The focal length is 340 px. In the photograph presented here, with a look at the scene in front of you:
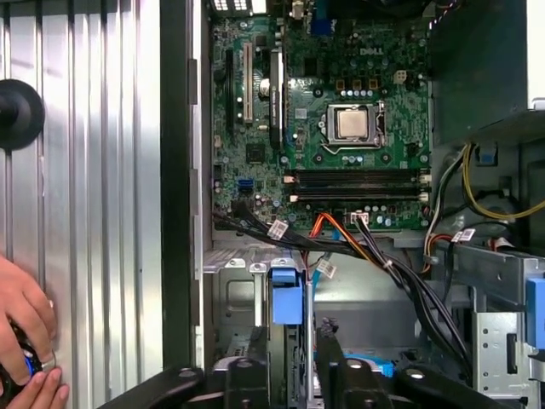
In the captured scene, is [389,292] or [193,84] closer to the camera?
[193,84]

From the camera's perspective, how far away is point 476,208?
344 mm

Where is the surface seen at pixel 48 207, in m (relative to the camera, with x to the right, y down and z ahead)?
(-0.269, -0.001, 0.401)

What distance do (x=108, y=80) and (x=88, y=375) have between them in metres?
0.355

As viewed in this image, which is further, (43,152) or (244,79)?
(43,152)

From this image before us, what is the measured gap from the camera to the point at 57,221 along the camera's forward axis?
0.400 metres

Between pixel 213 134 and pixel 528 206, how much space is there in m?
0.362

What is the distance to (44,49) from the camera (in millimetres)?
404

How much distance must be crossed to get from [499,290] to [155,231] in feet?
1.139

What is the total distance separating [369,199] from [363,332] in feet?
0.518

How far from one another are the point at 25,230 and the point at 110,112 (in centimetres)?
17.5

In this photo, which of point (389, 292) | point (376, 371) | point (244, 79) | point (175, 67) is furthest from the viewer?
point (389, 292)

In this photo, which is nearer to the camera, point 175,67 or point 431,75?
point 175,67

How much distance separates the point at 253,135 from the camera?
0.381m

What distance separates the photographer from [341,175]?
37.2 cm

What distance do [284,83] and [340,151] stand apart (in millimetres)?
104

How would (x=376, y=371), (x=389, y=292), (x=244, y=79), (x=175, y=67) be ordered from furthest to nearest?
(x=389, y=292) → (x=244, y=79) → (x=175, y=67) → (x=376, y=371)

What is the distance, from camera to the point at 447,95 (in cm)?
35.3

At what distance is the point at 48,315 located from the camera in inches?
15.32

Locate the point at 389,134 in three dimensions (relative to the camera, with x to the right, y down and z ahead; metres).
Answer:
(0.132, -0.084, 0.379)

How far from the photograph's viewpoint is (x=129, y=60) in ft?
1.320

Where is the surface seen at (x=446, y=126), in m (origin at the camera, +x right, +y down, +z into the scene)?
(0.185, -0.087, 0.356)

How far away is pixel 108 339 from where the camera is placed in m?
0.403
